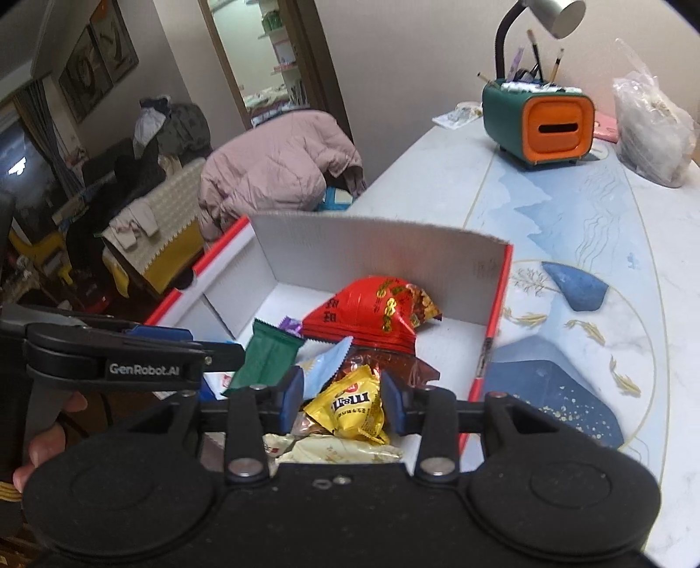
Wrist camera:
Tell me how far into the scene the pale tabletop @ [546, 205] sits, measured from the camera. 404 millimetres
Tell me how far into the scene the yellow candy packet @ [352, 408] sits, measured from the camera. 201 millimetres
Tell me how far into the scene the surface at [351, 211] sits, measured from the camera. 494 millimetres
